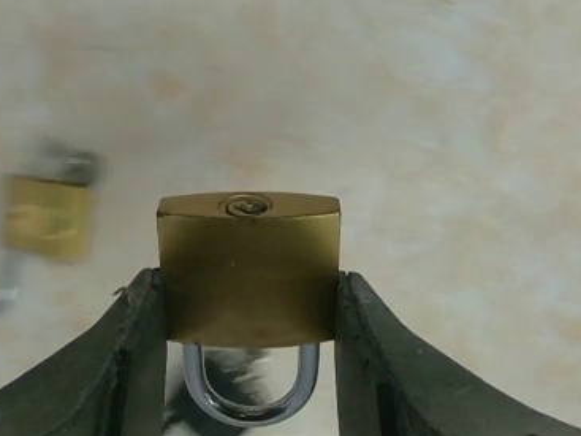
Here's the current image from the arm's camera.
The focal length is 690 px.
Question: Which is nearer in depth, the spot at x=11, y=344 or the spot at x=243, y=200? Reply in plain English.
Answer: Looking at the spot at x=11, y=344 and the spot at x=243, y=200, what sits nearer the lens is the spot at x=243, y=200.

Question: the depth at the spot at x=550, y=65? Roughly is fine. Reply in plain English.
Answer: Looking through the camera, the spot at x=550, y=65 is about 0.30 m away.

Question: Tell me the distance from the camera to the spot at x=537, y=281. Roughly is fine. Reply in plain English.
Answer: The spot at x=537, y=281 sits 0.32 m from the camera.

Question: If I'm looking through this camera, how far away is the spot at x=380, y=108? Roughly is fine. Reply in plain English.
Answer: The depth at the spot at x=380, y=108 is 0.30 m.

Question: How far off is the spot at x=231, y=252 from the spot at x=380, y=108? Roughly is fine. Reply in plain English.
Answer: In the real scene, the spot at x=380, y=108 and the spot at x=231, y=252 are separated by 0.18 m, point to point.

Question: How far does the spot at x=550, y=65 sit from the spot at x=537, y=281? Roughly is fine. Reply in plain English.
Answer: The spot at x=550, y=65 lies at a distance from the spot at x=537, y=281 of about 0.10 m.

Question: What's the camera's distance to the spot at x=398, y=267? Roughly is fine. Reply in plain English.
Answer: From the viewpoint of this photo, the spot at x=398, y=267 is 0.31 m away.

